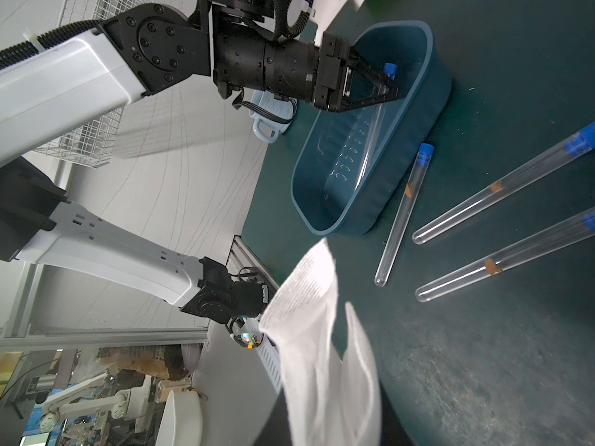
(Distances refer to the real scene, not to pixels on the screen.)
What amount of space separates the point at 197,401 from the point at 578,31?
891mm

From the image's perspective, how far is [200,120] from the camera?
677 mm

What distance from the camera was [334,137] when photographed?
1.288 ft

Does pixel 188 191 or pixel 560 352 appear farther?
pixel 188 191

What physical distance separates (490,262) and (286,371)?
203 millimetres

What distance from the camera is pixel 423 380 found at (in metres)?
0.225

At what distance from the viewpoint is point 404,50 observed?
0.969ft

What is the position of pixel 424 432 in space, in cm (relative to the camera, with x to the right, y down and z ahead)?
(11.5, 17.5, 21.5)

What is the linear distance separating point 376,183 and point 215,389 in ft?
2.068

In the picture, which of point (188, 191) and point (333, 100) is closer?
point (333, 100)

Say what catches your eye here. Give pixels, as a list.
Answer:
- white cloth (320, 348)

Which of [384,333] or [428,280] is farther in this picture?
[384,333]

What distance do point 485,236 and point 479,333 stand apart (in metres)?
0.077

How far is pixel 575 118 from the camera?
0.544 ft

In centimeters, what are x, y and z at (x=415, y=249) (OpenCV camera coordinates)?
(12.9, 2.7, 25.9)

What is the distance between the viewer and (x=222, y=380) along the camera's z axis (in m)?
0.623

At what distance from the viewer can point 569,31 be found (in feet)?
0.586

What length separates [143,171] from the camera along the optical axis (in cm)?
65.5
